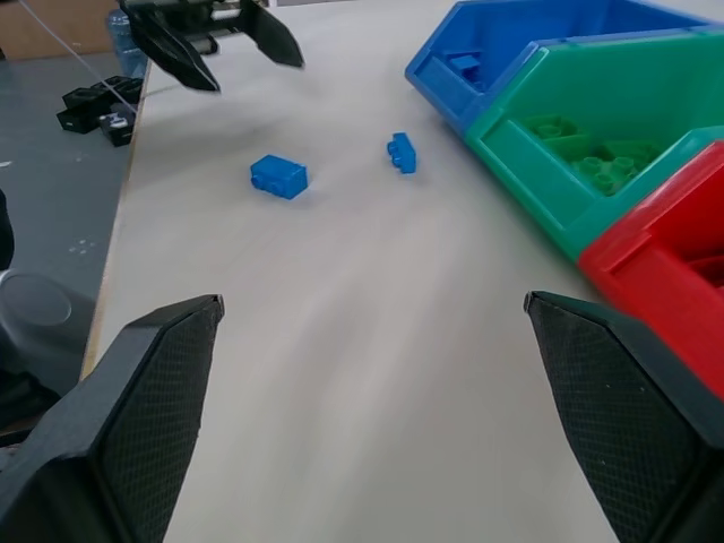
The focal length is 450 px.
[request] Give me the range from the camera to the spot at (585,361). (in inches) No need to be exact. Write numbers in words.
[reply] three inches
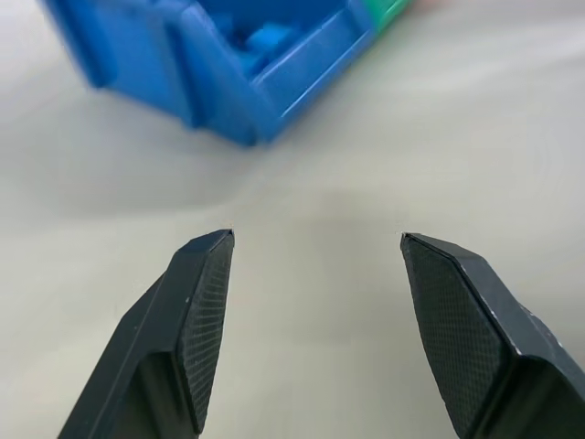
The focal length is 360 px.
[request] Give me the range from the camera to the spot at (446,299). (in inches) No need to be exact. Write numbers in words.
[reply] three inches
